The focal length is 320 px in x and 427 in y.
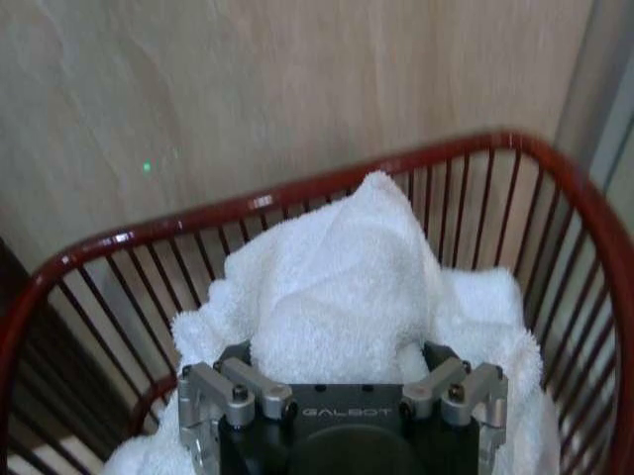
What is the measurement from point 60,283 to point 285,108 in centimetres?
20.3

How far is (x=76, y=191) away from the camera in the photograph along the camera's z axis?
0.25 metres

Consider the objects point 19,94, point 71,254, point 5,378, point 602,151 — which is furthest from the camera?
point 602,151

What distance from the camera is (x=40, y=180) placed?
0.798 ft

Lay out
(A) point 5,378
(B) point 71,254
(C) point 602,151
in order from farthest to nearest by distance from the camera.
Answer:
(C) point 602,151 → (B) point 71,254 → (A) point 5,378

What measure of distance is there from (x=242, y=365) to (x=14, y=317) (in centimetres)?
18.0

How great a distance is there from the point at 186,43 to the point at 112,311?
19.7 cm

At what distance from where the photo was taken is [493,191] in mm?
278

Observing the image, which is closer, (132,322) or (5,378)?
(5,378)

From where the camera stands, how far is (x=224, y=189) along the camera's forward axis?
0.27 metres

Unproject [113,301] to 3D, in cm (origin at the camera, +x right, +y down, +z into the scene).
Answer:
(-18.7, 4.0, 28.6)

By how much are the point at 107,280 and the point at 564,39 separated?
1.350ft

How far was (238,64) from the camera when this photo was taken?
22.7 cm

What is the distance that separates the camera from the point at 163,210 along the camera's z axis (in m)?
0.27

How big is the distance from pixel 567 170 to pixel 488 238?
9.6cm

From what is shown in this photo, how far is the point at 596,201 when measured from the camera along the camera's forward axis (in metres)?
0.19

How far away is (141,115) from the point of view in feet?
0.76

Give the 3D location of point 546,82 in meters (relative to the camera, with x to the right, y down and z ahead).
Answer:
(0.196, -0.104, 0.271)

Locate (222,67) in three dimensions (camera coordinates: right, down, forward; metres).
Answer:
(-0.069, -0.094, 0.227)

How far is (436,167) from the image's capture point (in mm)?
269

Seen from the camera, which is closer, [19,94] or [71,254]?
[19,94]

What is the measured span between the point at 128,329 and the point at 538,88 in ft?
1.35

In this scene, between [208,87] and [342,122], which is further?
[342,122]
